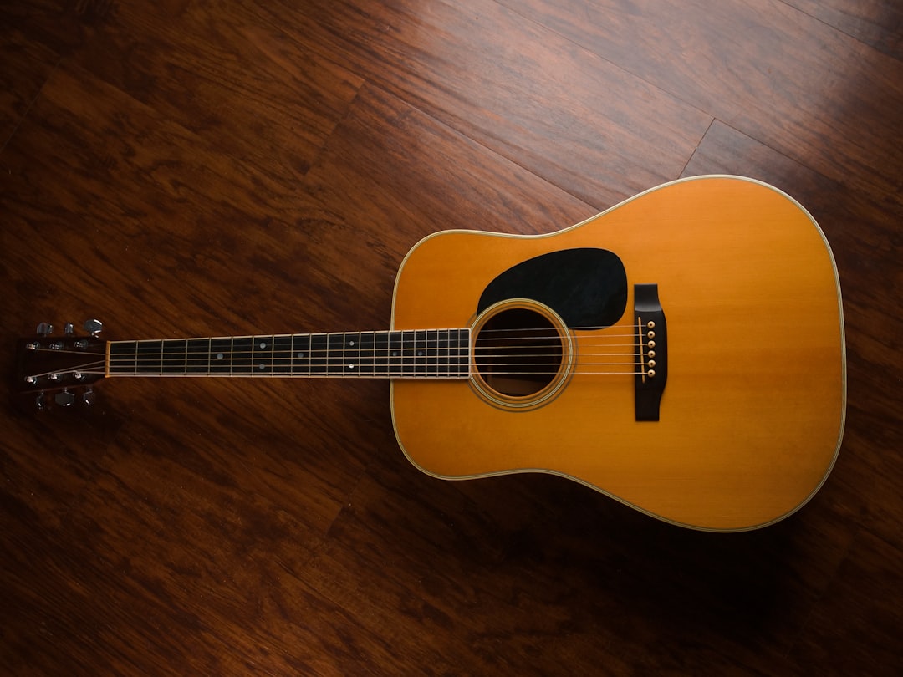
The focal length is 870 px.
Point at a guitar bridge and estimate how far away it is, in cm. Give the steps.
Location: (650, 351)
Edge pixels: (647, 284), (651, 419)
Span in pixels = √((651 - 647)² + (419 - 284)²) = 135 px
True span ≈ 15.2 cm
Depth = focal length · true span / span in pixels = 870 · 15.2 / 135 = 98.0 cm
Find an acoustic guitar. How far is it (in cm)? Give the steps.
Location: (577, 353)
Edge pixels: (21, 359), (843, 353)
Span in pixels = √((843 - 21)² + (359 - 353)²) = 822 px
True span ≈ 94.1 cm
Depth = focal length · true span / span in pixels = 870 · 94.1 / 822 = 99.6 cm
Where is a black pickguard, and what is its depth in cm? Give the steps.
Location: (567, 285)
Edge pixels: (489, 283), (624, 287)
Span in pixels = √((624 - 489)² + (287 - 283)²) = 135 px
True span ≈ 15.7 cm
Depth = focal length · true span / span in pixels = 870 · 15.7 / 135 = 101.2 cm
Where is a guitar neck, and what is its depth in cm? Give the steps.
Location: (299, 356)
Edge pixels: (106, 358), (466, 353)
Span in pixels = √((466 - 106)² + (358 - 353)²) = 360 px
True span ≈ 43.8 cm
Depth = focal length · true span / span in pixels = 870 · 43.8 / 360 = 105.8 cm
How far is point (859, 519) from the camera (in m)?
1.093
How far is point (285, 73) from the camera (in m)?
1.225
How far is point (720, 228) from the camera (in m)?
0.980
